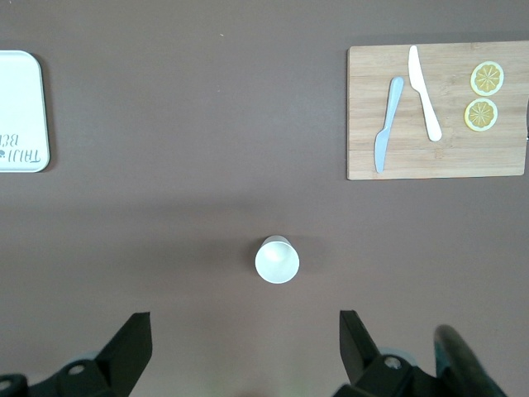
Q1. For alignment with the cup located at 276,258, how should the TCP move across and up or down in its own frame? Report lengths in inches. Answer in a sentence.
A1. To center the cup located at 276,258 on the tool axis, the gripper moves 1.3 in to the right and 3.7 in down.

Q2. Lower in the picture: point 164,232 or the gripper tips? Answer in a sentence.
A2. In the picture, the gripper tips appear lower than point 164,232.

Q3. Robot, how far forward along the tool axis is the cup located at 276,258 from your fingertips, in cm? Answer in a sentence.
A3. The approach depth from the fingertips to the cup located at 276,258 is about 40.7 cm.

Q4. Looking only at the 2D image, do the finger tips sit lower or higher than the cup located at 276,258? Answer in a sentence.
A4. The finger tips are lower in the 2D image.

